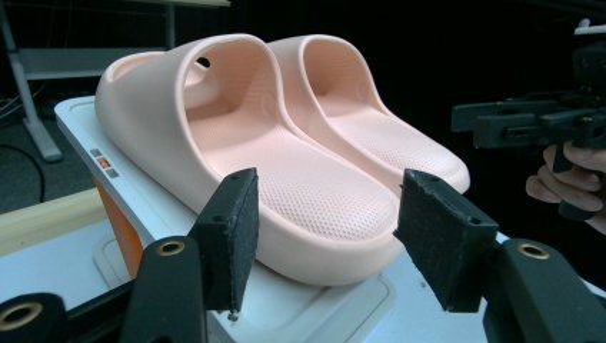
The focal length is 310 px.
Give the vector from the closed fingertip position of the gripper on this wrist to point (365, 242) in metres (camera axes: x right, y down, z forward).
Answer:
(0.018, 0.024, 0.023)

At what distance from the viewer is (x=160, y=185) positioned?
0.610ft

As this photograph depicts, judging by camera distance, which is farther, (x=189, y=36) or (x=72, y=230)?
(x=189, y=36)

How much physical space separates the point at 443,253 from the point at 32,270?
38.3 cm

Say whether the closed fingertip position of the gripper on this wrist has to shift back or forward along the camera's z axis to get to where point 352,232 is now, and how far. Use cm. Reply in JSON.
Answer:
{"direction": "forward", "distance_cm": 2.4}

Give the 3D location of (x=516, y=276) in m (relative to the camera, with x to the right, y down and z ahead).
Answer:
(0.043, 0.021, 0.062)

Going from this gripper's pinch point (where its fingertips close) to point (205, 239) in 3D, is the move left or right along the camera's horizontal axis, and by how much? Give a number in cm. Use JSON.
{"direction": "left", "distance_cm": 2.8}

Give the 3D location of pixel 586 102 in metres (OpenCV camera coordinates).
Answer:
(0.228, -0.056, 0.247)

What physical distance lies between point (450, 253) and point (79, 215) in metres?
0.453

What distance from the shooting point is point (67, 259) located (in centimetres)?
31.9

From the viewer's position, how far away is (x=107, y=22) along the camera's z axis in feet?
5.737

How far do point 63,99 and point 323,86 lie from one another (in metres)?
2.177

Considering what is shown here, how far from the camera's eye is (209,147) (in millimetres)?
185

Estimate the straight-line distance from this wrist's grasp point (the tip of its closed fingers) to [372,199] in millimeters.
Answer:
49

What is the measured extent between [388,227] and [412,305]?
264mm

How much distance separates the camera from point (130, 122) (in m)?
0.188

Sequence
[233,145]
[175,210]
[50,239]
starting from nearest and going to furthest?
[175,210], [233,145], [50,239]

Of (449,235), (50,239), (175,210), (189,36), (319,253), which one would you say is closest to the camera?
(449,235)

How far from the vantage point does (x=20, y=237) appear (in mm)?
350

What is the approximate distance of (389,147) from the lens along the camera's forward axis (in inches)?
8.58

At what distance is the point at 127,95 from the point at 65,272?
22.8 cm

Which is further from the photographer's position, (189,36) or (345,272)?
(189,36)

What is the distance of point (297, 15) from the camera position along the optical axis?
161.1 centimetres

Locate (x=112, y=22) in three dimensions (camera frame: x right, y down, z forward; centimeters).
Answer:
(-109.2, -85.7, 176.1)

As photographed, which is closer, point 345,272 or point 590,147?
point 345,272

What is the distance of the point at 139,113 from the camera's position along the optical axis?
181 mm

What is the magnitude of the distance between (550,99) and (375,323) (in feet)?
0.894
